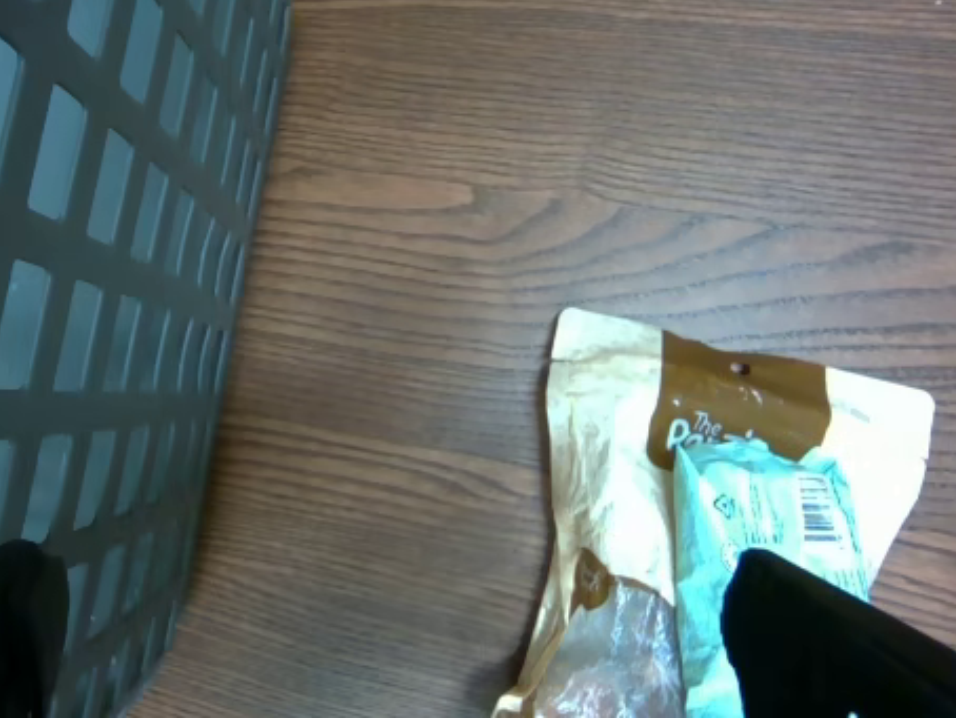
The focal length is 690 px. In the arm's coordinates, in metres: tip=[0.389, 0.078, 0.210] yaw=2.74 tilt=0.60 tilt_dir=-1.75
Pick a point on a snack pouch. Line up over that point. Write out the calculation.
Snack pouch: at (761, 500)
Going straight down, the gripper lands at: (445, 476)
Error right in the picture ≈ 0.115 m
Error up in the picture ≈ -0.003 m
Picture right, in the arm's axes = (cos(yaw), sin(yaw)) = (cos(2.74), sin(2.74)) = (-0.920, 0.391)
Picture up, in the arm's axes = (-sin(yaw), cos(yaw)) = (-0.391, -0.920)
Move = error right × picture right + error up × picture up = 0.115 × (-0.920, 0.391) + (-0.003) × (-0.391, -0.920) = (-0.105, 0.048) m
Target = tip + move = (0.389, 0.078) + (-0.105, 0.048) = (0.284, 0.126) m
Distance to move = √((-0.105)² + 0.048²) = 0.115 m
Lined up to begin with (within 0.02 m)? 0.115 ≥ 0.02, so no
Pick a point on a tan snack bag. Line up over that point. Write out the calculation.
Tan snack bag: at (653, 392)
Going straight down, the gripper lands at: (445, 476)
Error right in the picture ≈ 0.083 m
Error up in the picture ≈ 0.036 m
Picture right, in the arm's axes = (cos(yaw), sin(yaw)) = (cos(2.74), sin(2.74)) = (-0.920, 0.391)
Picture up, in the arm's axes = (-sin(yaw), cos(yaw)) = (-0.391, -0.920)
Move = error right × picture right + error up × picture up = 0.083 × (-0.920, 0.391) + 0.036 × (-0.391, -0.920) = (-0.090, -0.001) m
Target = tip + move = (0.389, 0.078) + (-0.090, -0.001) = (0.299, 0.077) m
Distance to move = √((-0.090)² + (-0.001)²) = 0.090 m
Lined up to begin with (within 0.02 m)? 0.090 ≥ 0.02, so no
